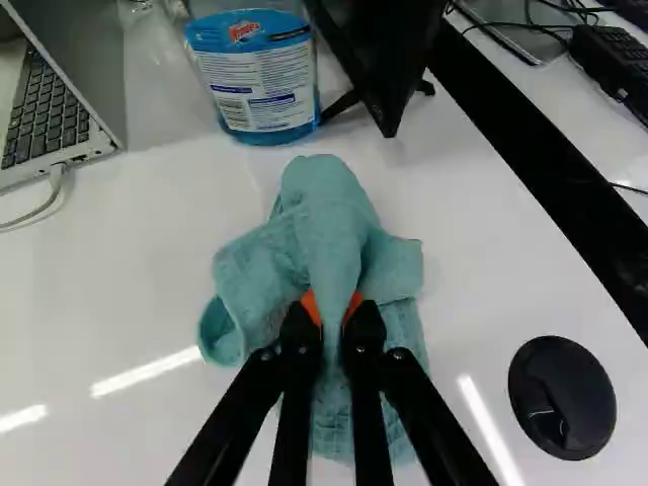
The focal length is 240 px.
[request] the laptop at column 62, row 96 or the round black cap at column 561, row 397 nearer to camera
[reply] the round black cap
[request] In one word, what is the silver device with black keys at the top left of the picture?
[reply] Laptop
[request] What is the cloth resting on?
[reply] The cloth is resting on a glossy white table.
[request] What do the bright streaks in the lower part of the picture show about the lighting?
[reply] They are reflections of bright lights on the shiny white surface.
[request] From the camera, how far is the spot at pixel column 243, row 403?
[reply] 10.0 cm
